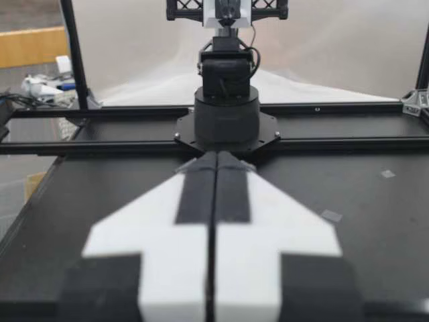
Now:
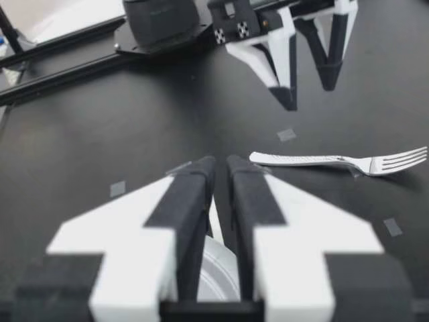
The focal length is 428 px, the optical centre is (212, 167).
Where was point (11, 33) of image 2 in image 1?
[83, 90]
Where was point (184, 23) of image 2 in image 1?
[245, 135]
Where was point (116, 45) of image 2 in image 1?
[176, 134]
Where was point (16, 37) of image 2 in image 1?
[86, 95]
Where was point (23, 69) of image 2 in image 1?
[82, 125]
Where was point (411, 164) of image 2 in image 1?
out of view
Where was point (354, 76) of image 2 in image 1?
[395, 240]
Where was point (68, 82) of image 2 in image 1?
[121, 152]
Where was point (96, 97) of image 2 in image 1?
[144, 177]
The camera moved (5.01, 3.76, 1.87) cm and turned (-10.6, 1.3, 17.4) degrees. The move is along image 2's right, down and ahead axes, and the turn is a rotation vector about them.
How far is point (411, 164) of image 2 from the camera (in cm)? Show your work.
In image 1: out of view, so can't triangulate
Estimated depth ≈ 41.9 cm
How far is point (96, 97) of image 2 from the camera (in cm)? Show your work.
In image 1: (144, 177)
Lens distortion: small
Without the rotation = (144, 177) rotated by (10.6, -1.3, -17.4) degrees = (128, 120)
Shift in x = 128 - 96 = 32 px
Pixels from centre = 128 - 212 = -84 px
Depth = (focal length * move right - pixels from centre * move ahead) / shift = (428 * 5.01 - (-84) * 1.87) / 32 = (2144.28 - (-157.08)) / 32 = 2301.36 / 32 = 71.9 cm
